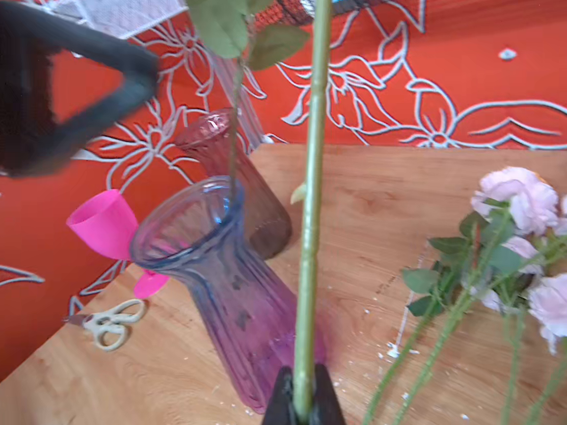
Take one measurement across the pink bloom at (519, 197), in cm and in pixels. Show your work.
Physical span ~ 4.9 cm
Edges: (511, 216), (531, 171)
Apparent span = sqrt((531 - 511)**2 + (216 - 171)**2) = 49 px
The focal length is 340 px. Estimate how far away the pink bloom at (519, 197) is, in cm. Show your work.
Distance from the camera = focal length * physical span / apparent span = 340 * 4.9 / 49 = 34.0 cm
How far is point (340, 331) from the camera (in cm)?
40.3
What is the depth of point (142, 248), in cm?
27.4
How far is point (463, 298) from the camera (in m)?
0.332
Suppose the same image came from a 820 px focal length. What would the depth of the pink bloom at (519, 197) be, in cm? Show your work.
Distance from the camera = focal length * physical span / apparent span = 820 * 4.9 / 49 = 82.0 cm
